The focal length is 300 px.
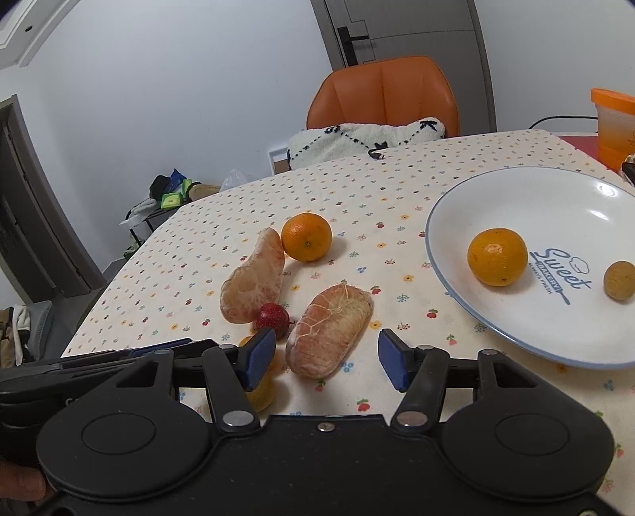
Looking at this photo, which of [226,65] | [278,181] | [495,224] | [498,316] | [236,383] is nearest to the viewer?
[236,383]

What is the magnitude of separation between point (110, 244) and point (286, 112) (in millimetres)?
1963

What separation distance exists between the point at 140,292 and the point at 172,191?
167.6 cm

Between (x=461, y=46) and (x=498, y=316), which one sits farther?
(x=461, y=46)

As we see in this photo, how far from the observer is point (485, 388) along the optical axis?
6.5 centimetres

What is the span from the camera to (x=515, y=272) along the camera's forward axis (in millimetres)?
151

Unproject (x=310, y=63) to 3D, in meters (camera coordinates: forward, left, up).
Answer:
(1.359, 0.084, 1.090)

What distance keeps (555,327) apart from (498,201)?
12.3 cm

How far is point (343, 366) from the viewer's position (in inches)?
6.62

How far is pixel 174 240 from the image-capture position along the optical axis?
0.412 m

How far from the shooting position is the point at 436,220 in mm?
194

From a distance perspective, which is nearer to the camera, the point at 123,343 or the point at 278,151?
the point at 123,343

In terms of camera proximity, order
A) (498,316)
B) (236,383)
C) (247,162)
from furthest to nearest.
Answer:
(247,162) → (498,316) → (236,383)

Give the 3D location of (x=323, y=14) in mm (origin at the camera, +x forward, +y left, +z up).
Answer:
(1162, 17, 1320)

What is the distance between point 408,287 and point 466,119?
1.699 m

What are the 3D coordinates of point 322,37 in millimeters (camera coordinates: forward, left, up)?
(1249, 19, 1206)

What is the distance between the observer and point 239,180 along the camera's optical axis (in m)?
1.565

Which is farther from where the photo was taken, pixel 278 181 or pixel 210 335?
pixel 278 181

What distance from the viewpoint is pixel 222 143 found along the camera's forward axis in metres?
1.656

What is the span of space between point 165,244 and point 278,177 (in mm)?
220

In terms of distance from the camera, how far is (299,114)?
5.060 feet

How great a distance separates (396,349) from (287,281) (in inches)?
6.12

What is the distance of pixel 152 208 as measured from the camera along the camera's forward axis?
1757mm
